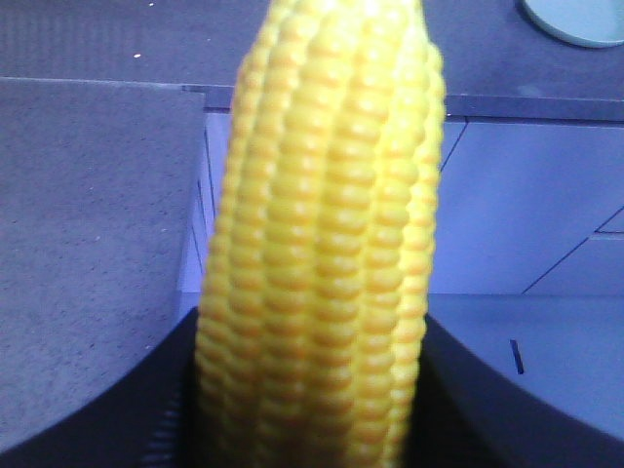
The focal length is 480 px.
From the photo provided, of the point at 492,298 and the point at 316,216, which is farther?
the point at 492,298

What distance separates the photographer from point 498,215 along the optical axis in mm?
955

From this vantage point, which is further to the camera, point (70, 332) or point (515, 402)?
point (70, 332)

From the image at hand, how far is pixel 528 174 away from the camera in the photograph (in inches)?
33.18

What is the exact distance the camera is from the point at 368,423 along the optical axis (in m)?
0.085

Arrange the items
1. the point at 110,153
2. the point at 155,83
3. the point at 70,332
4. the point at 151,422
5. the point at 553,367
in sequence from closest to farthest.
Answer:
the point at 151,422, the point at 70,332, the point at 110,153, the point at 155,83, the point at 553,367

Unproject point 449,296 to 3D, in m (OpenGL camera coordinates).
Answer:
(0.424, -0.245, -1.364)

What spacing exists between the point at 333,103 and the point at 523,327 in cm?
143.7

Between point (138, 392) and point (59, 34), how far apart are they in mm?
725

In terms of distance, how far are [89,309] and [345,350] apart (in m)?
0.442

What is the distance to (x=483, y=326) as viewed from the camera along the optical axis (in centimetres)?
132.5

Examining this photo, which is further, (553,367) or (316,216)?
(553,367)

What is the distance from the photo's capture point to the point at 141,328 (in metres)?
0.459

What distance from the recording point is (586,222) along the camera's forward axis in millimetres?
998

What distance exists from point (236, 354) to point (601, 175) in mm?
947

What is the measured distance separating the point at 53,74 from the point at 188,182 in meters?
0.254

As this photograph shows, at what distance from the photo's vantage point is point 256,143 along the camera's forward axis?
87mm

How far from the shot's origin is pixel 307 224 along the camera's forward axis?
0.082 m

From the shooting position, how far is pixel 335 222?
82 mm

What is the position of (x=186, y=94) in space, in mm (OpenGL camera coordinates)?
(-151, 154, -637)

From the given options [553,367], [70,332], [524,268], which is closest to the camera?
[70,332]

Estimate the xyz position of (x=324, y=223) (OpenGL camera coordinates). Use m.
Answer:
(0.004, -0.002, -0.082)

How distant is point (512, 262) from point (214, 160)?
766mm
